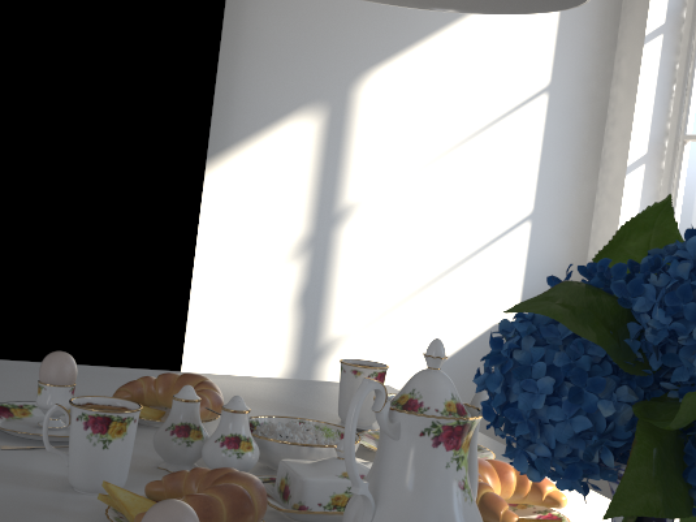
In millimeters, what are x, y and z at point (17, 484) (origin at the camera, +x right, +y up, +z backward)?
(-351, -238, -1231)

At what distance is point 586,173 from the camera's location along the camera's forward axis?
13.9 ft

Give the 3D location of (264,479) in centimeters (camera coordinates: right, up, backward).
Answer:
(-9, -25, -131)

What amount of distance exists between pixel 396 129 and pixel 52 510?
9.61ft

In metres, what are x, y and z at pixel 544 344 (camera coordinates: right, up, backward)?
(0.13, -0.05, -0.74)

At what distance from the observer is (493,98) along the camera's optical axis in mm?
4079

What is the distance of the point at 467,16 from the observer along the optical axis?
4014 millimetres

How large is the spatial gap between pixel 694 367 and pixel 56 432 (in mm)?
1012

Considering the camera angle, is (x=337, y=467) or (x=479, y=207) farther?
(x=479, y=207)

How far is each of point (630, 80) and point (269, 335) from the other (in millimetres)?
1580

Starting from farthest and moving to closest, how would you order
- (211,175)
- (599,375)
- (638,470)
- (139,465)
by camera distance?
1. (211,175)
2. (139,465)
3. (599,375)
4. (638,470)

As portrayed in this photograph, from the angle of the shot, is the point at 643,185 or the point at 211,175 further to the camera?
the point at 643,185

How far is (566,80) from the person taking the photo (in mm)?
4172

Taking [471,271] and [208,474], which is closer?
[208,474]

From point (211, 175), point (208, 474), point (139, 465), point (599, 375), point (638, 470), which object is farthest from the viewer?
point (211, 175)

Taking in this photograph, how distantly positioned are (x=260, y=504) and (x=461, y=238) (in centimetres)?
303

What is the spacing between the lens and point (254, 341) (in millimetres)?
3861

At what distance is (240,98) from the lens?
148 inches

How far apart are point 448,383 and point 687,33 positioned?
3376mm

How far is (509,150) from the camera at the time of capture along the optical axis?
4.12 m

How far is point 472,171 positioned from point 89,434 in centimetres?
299

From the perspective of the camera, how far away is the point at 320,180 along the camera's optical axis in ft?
12.7

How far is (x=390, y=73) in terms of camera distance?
3.94 metres
